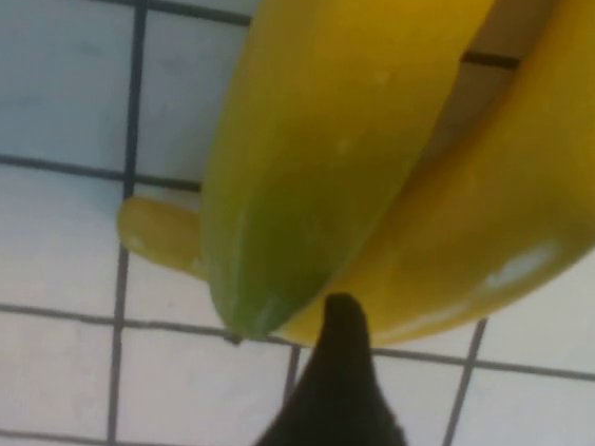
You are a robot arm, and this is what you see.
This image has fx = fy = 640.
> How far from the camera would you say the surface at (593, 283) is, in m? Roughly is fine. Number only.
0.18
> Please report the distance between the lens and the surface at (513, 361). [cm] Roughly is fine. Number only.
19
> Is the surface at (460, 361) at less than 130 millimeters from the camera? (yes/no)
no
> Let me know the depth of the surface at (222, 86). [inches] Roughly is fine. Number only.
6
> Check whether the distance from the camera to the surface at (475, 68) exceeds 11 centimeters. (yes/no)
yes
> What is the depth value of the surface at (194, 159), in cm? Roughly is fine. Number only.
16
